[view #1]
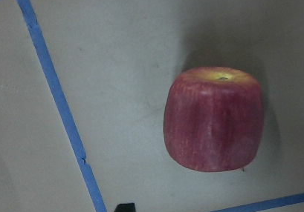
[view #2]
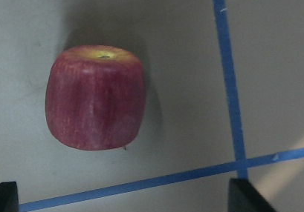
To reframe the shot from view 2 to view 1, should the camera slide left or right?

left

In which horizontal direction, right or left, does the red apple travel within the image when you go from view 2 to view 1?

right

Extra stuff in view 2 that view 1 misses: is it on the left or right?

right

